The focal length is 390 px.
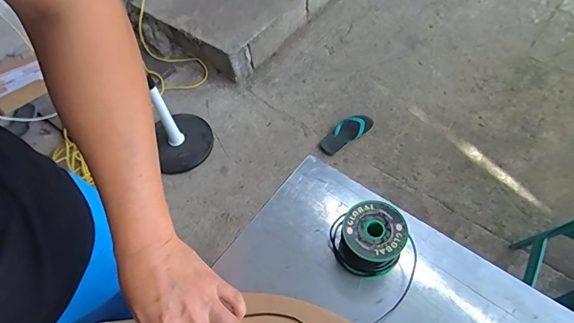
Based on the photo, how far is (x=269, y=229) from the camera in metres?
0.51

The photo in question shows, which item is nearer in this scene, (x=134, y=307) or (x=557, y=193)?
(x=134, y=307)

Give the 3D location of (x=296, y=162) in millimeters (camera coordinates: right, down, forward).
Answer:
(34, 5, 1448)

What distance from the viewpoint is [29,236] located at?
41.8 centimetres

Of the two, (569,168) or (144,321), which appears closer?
(144,321)

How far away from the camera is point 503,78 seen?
1.66 metres

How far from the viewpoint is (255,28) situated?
1574mm

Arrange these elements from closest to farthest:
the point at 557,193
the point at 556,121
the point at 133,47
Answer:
the point at 133,47 → the point at 557,193 → the point at 556,121

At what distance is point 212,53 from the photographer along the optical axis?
161.2 cm

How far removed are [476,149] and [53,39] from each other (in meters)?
1.43

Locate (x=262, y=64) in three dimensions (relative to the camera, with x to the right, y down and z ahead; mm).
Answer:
(-109, -429, 1721)

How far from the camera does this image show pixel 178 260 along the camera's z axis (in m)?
0.41

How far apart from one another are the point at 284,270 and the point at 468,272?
0.718ft

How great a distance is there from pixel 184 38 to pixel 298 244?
1.41 metres

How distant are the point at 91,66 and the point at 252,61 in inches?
54.47

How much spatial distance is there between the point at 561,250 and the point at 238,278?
1.20m

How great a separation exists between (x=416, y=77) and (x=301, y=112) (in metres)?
0.53

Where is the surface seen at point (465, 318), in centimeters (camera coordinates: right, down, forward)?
(20.1, 17.6, 43.8)

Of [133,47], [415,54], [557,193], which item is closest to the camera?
[133,47]

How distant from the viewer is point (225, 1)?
1668mm

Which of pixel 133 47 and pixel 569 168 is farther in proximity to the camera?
pixel 569 168

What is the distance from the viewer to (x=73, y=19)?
0.983 feet

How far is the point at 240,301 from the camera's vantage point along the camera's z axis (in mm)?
419
